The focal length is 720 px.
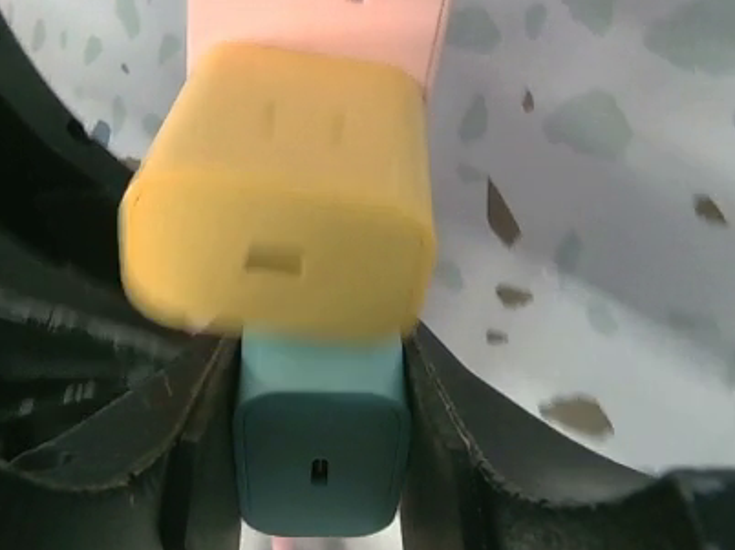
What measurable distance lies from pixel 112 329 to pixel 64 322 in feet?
0.033

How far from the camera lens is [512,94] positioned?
0.613ft

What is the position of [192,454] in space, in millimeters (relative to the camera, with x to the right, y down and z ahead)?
(-21, 21, 86)

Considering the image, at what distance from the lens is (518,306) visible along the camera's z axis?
0.200 m

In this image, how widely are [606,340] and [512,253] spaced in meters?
0.033

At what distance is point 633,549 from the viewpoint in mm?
41

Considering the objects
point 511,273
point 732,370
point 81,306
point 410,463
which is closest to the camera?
point 410,463

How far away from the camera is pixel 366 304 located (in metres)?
0.097

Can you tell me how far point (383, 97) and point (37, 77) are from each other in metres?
0.114

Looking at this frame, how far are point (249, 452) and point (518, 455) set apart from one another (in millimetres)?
54

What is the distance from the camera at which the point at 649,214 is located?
17.3 centimetres

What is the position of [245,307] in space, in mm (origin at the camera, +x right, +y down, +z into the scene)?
(-17, 4, 98)

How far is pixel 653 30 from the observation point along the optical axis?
0.536ft

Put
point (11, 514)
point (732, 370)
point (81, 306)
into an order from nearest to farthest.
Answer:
point (11, 514) < point (81, 306) < point (732, 370)

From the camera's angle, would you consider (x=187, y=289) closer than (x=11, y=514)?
No

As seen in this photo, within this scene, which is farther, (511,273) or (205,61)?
(511,273)

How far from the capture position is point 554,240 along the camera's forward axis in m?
0.189

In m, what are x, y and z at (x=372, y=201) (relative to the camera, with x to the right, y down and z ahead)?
(0.000, -0.009, 0.091)

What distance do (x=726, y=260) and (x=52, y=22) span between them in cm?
28.4

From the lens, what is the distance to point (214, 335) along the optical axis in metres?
0.125

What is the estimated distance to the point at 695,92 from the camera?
0.161 metres

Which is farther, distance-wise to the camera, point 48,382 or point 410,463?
point 48,382

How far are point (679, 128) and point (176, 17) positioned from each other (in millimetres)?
179
